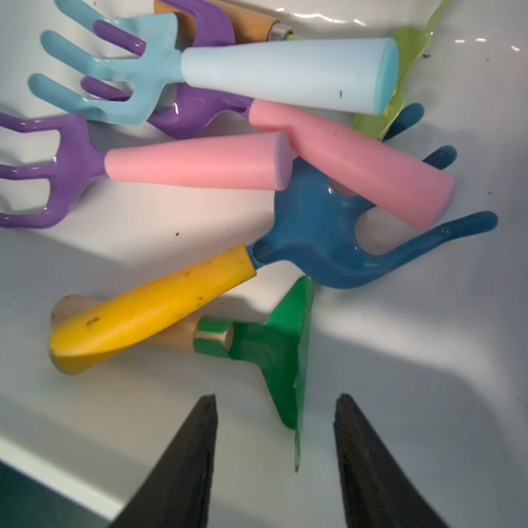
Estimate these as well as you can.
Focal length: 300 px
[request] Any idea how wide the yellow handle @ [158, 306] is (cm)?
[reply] 2.1 centimetres
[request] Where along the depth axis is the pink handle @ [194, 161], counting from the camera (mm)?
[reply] 138 millimetres
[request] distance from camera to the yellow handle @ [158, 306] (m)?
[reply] 0.131 metres
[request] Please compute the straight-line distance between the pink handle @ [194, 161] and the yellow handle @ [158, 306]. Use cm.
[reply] 6.4 centimetres
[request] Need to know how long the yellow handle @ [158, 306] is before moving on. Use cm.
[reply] 9.4 centimetres
